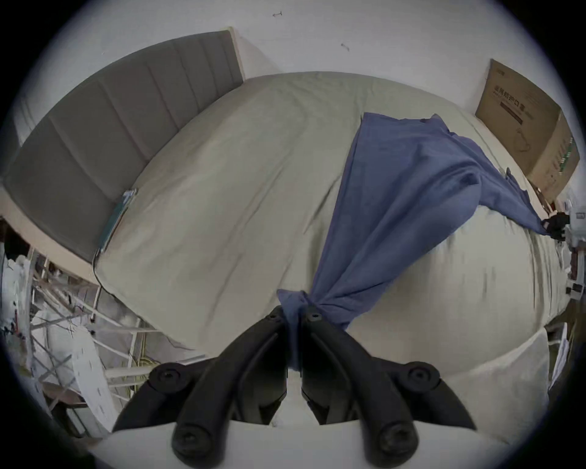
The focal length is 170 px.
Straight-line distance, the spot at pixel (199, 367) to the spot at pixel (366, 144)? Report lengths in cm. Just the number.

35.1

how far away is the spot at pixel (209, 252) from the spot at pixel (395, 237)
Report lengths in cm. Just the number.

21.6

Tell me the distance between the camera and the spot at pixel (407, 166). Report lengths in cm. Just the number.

22.1

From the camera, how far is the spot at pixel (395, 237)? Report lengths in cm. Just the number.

16.9

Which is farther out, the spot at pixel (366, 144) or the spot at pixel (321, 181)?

spot at pixel (366, 144)

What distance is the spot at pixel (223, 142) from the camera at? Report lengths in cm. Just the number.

32.3

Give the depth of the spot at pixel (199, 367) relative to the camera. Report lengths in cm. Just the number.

5.0

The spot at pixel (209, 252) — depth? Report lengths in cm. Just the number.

19.5

